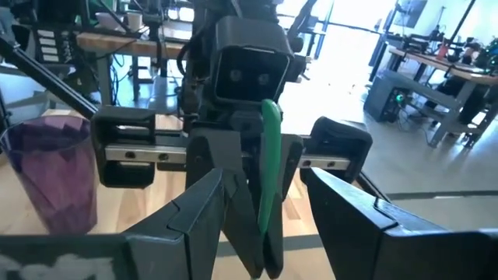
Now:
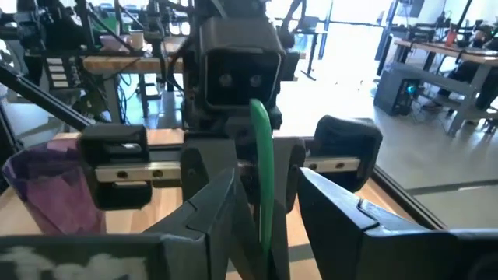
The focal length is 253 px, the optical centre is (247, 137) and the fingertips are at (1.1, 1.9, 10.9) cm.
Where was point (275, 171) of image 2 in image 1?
[280, 165]
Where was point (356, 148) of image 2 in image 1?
[348, 149]
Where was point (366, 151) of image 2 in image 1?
[357, 153]
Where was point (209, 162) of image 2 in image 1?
[215, 151]
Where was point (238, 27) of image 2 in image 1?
[253, 28]
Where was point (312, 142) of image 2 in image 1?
[308, 141]
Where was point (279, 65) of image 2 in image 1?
[287, 67]
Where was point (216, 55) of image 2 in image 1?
[229, 52]
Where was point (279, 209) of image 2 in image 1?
[277, 200]
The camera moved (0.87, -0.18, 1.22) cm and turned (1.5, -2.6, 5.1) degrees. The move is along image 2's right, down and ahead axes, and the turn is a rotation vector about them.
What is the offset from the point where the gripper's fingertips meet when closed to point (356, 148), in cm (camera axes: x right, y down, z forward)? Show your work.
Match in image 1: (348, 149)
Lens distortion: small
Corrected for the turn = (348, 149) rotated by (-1.5, 2.6, -5.1) degrees = (363, 146)
Parallax in x = 363 − 356 = 7 px, too small to triangulate
Depth ≈ 17.7 cm
Right of the camera = (x − centre x) × depth / focal length = (356 − 247) × 17.7 / 253 = 7.6 cm
Down from the camera = (y − centre y) × depth / focal length = (148 − 137) × 17.7 / 253 = 0.8 cm
From the fingertips = (right, down, depth) − fingertips = (7.6, 0.8, 17.7) − (1.1, 1.9, 10.9) = (6.5, -1.1, 6.8) cm
Between the fingers? no
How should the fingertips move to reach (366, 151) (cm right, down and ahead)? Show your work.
Match in image 1: (357, 153)
Lens distortion: small
Corrected for the turn = (357, 153) rotated by (-1.5, 2.6, -5.1) degrees = (372, 149)
Parallax in x = 372 − 366 = 6 px, too small to triangulate
Depth ≈ 17.1 cm
Right of the camera = (x − centre x) × depth / focal length = (366 − 247) × 17.1 / 253 = 8.0 cm
Down from the camera = (y − centre y) × depth / focal length = (151 − 137) × 17.1 / 253 = 0.9 cm
From the fingertips = (right, down, depth) − fingertips = (8.0, 0.9, 17.1) − (1.1, 1.9, 10.9) = (6.9, -1.0, 6.2) cm
Between the fingers? no
